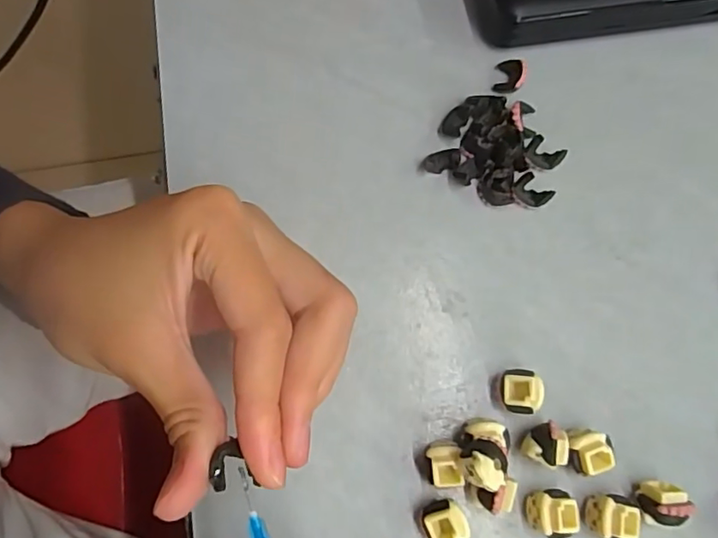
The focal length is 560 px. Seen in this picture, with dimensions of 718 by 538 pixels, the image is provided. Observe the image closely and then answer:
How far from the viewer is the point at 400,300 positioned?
0.235 metres

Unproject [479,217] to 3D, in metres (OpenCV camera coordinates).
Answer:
(0.050, -0.023, 0.247)

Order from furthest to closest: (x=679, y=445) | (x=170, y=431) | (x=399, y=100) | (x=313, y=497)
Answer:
(x=399, y=100), (x=679, y=445), (x=313, y=497), (x=170, y=431)

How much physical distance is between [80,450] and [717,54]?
1.835ft

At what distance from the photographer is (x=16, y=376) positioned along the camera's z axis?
1.131 ft

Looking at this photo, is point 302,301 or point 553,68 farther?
point 553,68

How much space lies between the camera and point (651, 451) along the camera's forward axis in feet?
0.754

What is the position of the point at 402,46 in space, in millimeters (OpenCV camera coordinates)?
(19, -106, 267)

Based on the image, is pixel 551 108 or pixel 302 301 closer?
pixel 302 301

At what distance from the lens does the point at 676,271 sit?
25.0 cm

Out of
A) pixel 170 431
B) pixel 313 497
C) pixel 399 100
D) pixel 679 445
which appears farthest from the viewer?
pixel 399 100

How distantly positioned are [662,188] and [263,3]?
0.202 metres

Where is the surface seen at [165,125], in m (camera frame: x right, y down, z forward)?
(-0.087, -0.064, 0.243)

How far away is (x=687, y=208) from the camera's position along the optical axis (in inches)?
10.23

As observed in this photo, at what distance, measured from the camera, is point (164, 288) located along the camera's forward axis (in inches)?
6.54

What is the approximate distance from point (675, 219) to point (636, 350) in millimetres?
63

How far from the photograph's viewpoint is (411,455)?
22.1 cm

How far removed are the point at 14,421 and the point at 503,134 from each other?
14.05 inches

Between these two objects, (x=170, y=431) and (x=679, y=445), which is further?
(x=679, y=445)

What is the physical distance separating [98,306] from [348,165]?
125mm

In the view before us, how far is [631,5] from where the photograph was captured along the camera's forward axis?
0.258 meters

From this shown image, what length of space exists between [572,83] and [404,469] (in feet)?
0.617

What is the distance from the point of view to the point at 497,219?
0.247m
